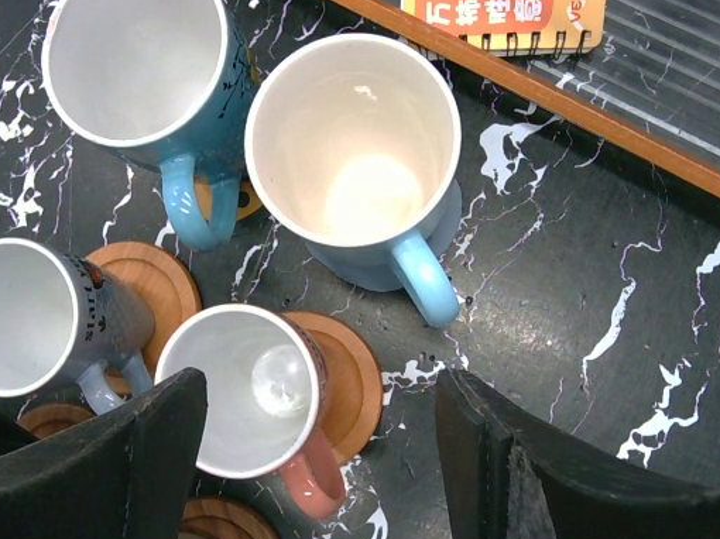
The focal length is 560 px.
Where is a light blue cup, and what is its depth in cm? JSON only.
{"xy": [148, 74], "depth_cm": 27.4}
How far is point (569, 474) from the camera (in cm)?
7.5
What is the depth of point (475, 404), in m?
0.11
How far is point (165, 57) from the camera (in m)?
0.27
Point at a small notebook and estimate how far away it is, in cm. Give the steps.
Position in the image: (507, 13)
Opposite edges: (414, 14), (603, 14)
Apparent span = 603 - 414 = 189 px
Physical span ≈ 9.8 cm
Distance = focal length × physical span / apparent span = 560 × 9.8 / 189 = 29.0 cm
